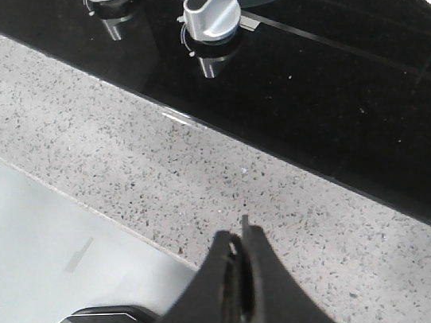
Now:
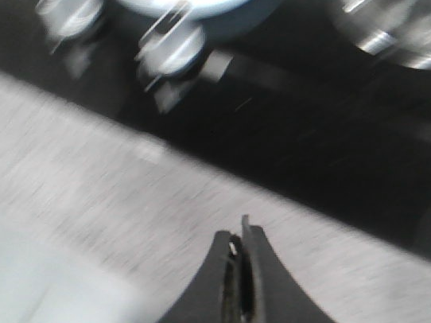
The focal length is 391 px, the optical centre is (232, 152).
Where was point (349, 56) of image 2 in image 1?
[408, 22]
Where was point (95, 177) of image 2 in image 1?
[138, 149]
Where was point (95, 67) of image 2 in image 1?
[135, 31]
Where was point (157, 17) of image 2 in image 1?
out of view
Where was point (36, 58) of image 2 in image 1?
[76, 21]
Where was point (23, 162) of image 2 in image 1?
[67, 131]
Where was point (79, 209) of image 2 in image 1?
[123, 181]
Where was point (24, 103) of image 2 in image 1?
[65, 69]
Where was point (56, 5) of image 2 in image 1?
out of view
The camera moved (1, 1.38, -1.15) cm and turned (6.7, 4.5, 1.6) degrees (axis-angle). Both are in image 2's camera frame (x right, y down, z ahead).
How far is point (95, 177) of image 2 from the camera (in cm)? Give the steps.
Same point in image 1: (138, 149)
Lens distortion: small
Corrected for the turn = (138, 149) rotated by (-6.7, -4.5, -1.6) degrees = (105, 199)
Shift in y = 199 - 177 = 22 px
Pixels from centre = 199 - 152 = 47 px
Depth = (focal length * move down - pixels from centre * move ahead) / shift = (391 * 1.38 - 47 * (-1.15)) / 22 = (539.58 - (-54.05)) / 22 = 593.63 / 22 = 27.0 cm
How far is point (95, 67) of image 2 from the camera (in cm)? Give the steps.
Same point in image 1: (135, 31)
Lens distortion: small
Corrected for the turn = (135, 31) rotated by (-6.7, -4.5, -1.6) degrees = (102, 81)
Shift in y = 81 - 67 = 14 px
Pixels from centre = 81 - 152 = -71 px
Depth = (focal length * move down - pixels from centre * move ahead) / shift = (391 * 1.38 - (-71) * (-1.15)) / 14 = (539.58 - 81.65) / 14 = 457.93 / 14 = 32.7 cm
